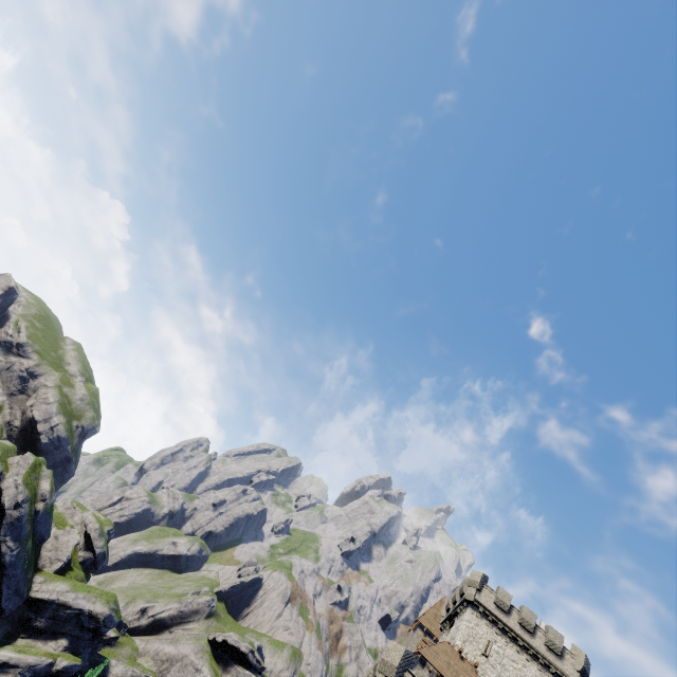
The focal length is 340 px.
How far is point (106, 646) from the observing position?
4788 cm

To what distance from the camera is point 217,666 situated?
2048 inches

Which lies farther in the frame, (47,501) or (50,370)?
(50,370)

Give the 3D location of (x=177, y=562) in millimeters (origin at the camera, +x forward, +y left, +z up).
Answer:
(79438, 37857, -52503)

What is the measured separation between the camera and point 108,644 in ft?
158

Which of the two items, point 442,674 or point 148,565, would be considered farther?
point 148,565

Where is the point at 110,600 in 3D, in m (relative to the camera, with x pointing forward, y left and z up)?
(43.97, 29.61, -34.01)

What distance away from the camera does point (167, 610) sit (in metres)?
59.6

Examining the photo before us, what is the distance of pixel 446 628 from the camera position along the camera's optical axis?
1540 inches

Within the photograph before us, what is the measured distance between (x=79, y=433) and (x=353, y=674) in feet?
270

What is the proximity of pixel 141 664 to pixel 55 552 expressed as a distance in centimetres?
2123

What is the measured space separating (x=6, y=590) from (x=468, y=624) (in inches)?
1971

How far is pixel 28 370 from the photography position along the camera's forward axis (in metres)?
62.5

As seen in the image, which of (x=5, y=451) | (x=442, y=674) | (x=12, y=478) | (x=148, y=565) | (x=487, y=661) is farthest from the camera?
(x=148, y=565)

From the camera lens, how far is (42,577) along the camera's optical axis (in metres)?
42.0

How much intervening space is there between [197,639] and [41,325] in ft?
220

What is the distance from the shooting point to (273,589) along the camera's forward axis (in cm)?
7994

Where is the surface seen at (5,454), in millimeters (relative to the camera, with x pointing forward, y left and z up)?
(42094, 41370, -14404)

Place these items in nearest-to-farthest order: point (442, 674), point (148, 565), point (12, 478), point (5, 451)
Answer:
1. point (442, 674)
2. point (12, 478)
3. point (5, 451)
4. point (148, 565)

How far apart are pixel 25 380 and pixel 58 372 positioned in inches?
210

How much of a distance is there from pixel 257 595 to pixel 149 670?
107ft

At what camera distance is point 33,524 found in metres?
40.9
